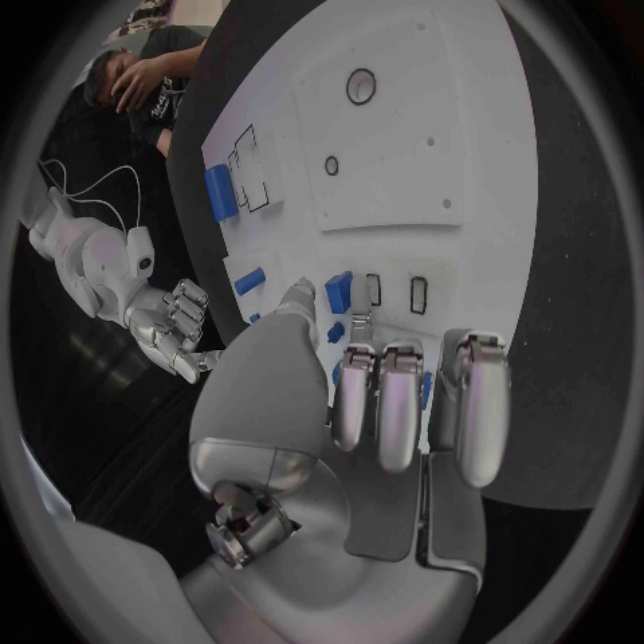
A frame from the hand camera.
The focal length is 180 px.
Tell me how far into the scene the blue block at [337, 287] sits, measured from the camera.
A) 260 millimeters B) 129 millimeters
B) 129 millimeters
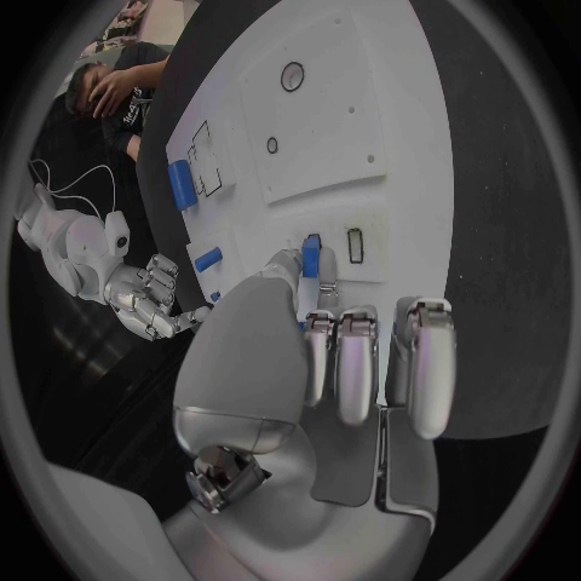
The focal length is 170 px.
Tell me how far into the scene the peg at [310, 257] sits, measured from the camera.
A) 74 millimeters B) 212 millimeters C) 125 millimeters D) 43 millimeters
C) 125 millimeters
